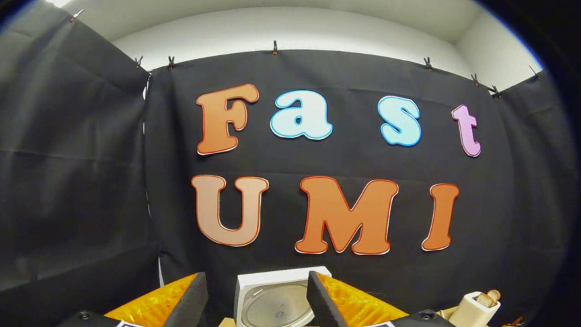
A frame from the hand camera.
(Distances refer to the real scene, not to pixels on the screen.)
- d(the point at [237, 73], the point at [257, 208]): 67 centimeters.
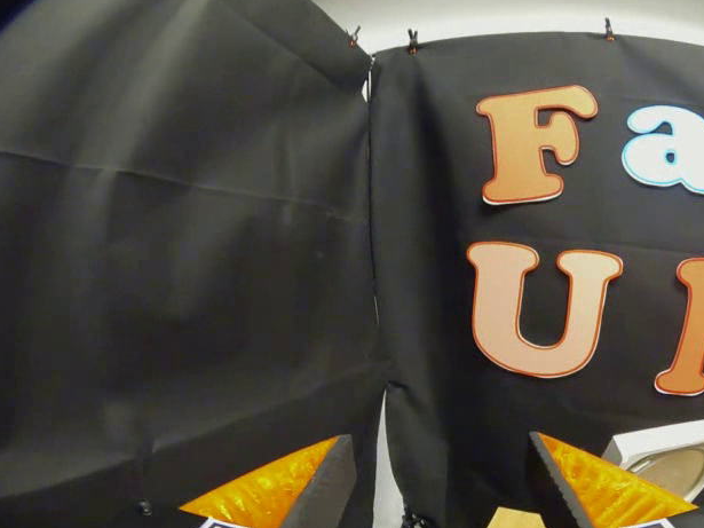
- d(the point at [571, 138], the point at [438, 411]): 81 centimeters.
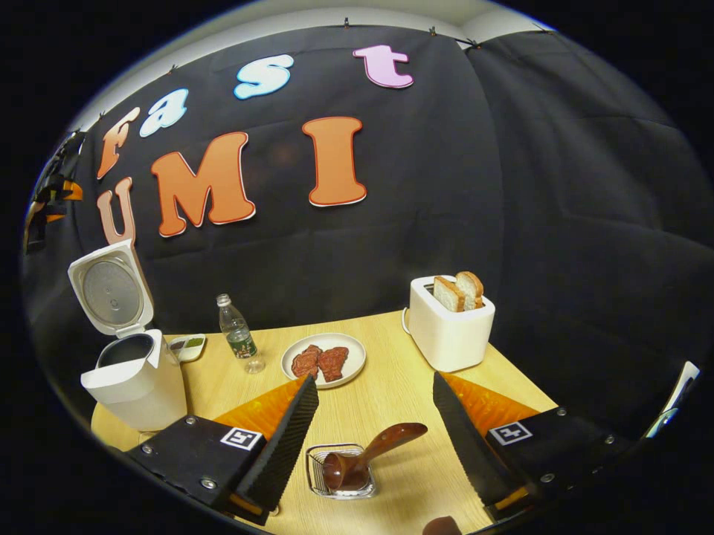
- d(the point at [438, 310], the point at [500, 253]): 52 centimeters.
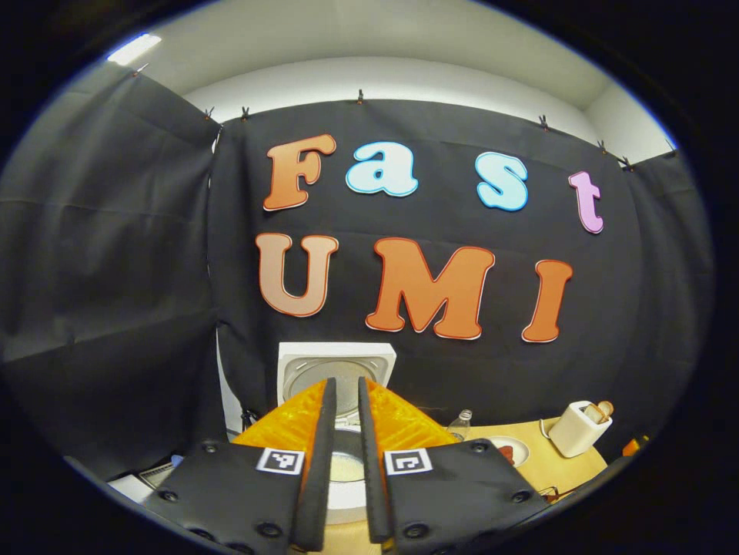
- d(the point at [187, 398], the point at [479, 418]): 109 centimeters.
